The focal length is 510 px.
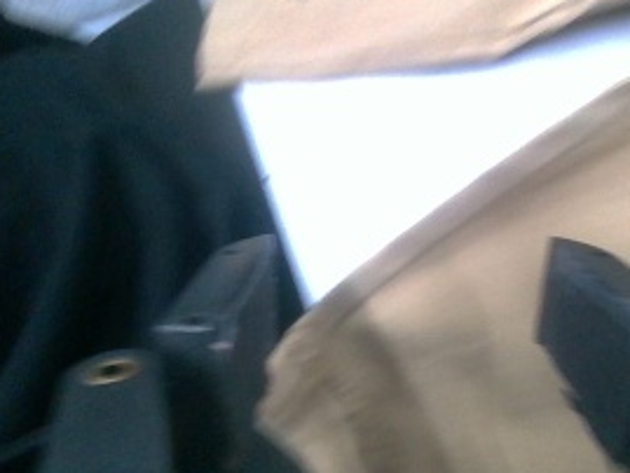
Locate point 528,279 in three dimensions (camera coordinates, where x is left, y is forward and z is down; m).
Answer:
(-0.064, 0.147, 0.013)

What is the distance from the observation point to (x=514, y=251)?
0.154m

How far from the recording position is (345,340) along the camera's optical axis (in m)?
0.157

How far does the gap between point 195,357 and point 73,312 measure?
150 mm

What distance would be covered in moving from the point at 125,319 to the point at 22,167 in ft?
0.300

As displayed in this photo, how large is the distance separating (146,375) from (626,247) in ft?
0.469

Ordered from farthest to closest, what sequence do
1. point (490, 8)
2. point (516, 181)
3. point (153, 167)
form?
point (153, 167), point (490, 8), point (516, 181)

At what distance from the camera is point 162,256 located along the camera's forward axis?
218 millimetres

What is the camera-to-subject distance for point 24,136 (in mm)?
249

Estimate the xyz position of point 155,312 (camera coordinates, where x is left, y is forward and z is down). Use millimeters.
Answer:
(62, 204, 30)

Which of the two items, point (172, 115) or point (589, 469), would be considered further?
point (172, 115)

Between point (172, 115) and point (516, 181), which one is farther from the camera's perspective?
point (172, 115)

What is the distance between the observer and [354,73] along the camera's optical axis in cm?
20.3

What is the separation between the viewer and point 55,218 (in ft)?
0.722

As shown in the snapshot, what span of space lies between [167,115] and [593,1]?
0.195m

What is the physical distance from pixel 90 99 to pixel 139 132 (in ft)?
0.125

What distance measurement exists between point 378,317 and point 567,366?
0.247 ft

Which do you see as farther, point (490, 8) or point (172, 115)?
point (172, 115)

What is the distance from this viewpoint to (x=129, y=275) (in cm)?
21.3

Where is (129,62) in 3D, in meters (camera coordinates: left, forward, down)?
(0.100, 0.288, -0.095)

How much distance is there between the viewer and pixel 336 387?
0.477ft

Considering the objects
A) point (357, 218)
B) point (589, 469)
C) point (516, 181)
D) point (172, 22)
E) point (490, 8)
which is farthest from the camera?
point (172, 22)

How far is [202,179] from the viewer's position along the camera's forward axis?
24.2cm
